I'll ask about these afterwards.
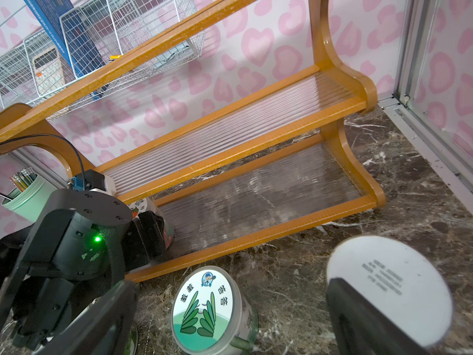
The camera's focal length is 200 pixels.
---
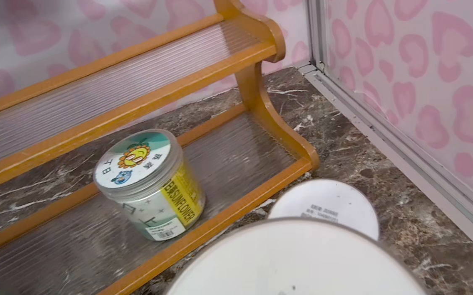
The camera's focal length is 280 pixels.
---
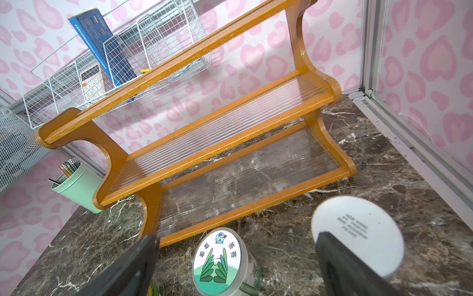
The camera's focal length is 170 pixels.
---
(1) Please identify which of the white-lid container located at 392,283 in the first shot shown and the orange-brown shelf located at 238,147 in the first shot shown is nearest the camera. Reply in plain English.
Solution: the white-lid container
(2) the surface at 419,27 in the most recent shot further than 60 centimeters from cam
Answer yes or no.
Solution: No.
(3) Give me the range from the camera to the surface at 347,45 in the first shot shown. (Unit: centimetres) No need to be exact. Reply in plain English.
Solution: Depth: 45 centimeters.
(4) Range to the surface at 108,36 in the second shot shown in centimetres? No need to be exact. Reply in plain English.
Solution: The surface at 108,36 in the second shot shown sits about 53 centimeters away.
